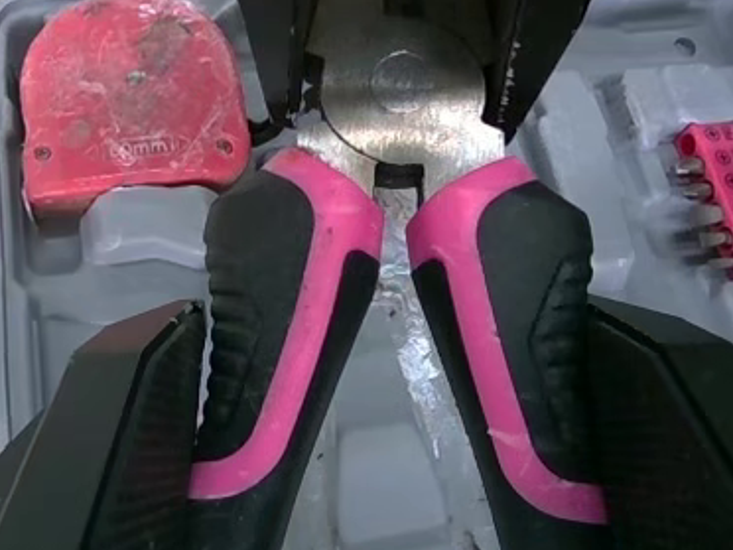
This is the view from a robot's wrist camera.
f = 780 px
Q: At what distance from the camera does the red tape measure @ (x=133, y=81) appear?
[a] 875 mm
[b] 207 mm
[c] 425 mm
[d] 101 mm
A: [b]
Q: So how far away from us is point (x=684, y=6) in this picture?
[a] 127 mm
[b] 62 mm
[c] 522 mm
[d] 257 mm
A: [d]
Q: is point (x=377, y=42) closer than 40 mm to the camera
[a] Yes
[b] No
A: [b]
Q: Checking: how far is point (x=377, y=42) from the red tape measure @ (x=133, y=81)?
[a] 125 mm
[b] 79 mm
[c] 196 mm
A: [a]
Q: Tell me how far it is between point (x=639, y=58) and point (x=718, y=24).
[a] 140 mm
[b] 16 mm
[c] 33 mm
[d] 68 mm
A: [c]
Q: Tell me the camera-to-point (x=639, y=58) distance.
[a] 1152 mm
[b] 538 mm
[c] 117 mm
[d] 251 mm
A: [d]
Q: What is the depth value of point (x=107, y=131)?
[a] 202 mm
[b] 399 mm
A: [a]
